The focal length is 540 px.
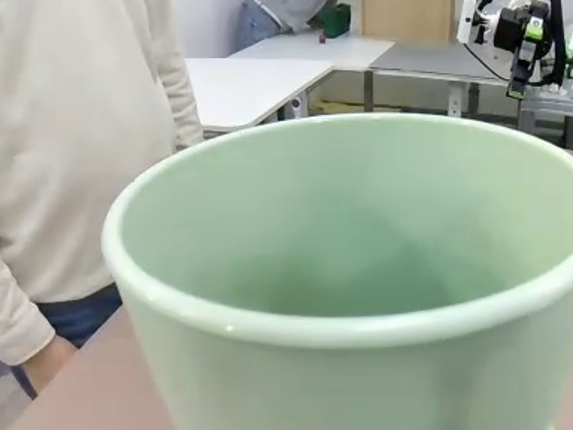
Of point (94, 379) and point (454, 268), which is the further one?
point (94, 379)

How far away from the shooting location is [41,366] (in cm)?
58.7

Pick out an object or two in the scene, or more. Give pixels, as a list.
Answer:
- cup (369, 321)

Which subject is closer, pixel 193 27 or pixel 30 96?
pixel 30 96

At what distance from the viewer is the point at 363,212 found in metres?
0.123

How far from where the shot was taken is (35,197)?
0.569m

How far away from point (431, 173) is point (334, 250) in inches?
1.15

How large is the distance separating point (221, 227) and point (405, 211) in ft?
0.135

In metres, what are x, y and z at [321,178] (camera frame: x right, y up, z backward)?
(0.008, 0.008, -0.120)

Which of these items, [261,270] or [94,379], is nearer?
[261,270]

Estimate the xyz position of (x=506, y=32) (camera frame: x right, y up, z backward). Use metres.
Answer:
(0.324, 0.277, -0.732)

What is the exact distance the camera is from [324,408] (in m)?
0.061

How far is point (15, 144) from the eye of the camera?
0.537m

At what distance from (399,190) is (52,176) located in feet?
1.772

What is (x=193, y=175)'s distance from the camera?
106 millimetres

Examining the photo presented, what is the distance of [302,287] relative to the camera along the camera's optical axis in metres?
0.128

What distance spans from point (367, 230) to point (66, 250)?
1.879 feet

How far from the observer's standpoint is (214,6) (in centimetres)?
246.2
